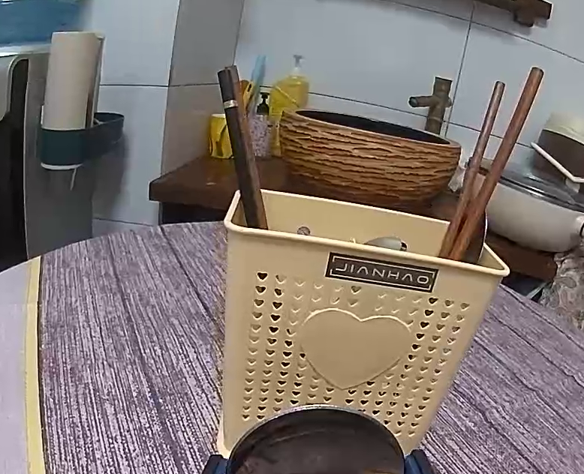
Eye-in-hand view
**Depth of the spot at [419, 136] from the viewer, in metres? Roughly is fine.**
Roughly 1.07 m from the viewpoint.

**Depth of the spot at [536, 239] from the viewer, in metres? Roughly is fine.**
Roughly 0.78 m from the viewpoint.

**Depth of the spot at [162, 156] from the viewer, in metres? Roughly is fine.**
Roughly 0.90 m from the viewpoint.

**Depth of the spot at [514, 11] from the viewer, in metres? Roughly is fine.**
Roughly 1.01 m from the viewpoint.

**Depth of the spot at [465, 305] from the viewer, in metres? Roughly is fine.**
Roughly 0.22 m from the viewpoint.

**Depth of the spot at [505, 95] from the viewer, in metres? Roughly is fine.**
Roughly 1.11 m from the viewpoint.

